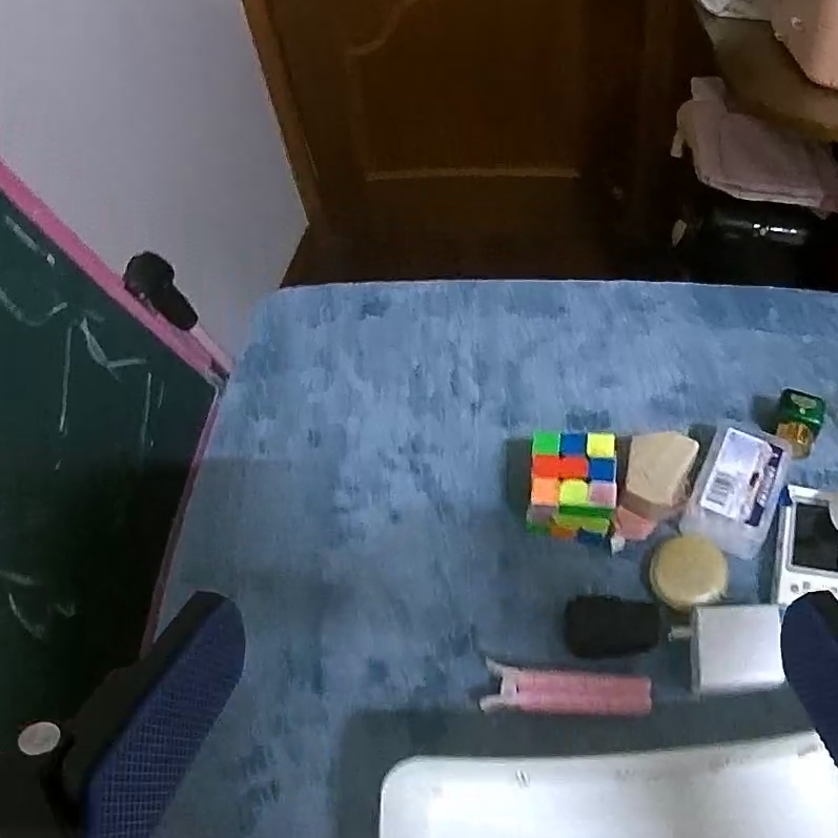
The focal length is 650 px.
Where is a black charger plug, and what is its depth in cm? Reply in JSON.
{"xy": [610, 628], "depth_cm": 38.1}
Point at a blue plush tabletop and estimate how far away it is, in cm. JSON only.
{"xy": [399, 446], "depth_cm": 49.0}
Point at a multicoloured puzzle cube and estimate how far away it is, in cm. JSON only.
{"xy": [572, 483], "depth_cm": 40.5}
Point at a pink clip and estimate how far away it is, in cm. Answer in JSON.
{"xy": [567, 696], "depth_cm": 35.7}
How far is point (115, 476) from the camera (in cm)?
54.9
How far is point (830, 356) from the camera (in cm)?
51.2
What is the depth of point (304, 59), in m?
1.221
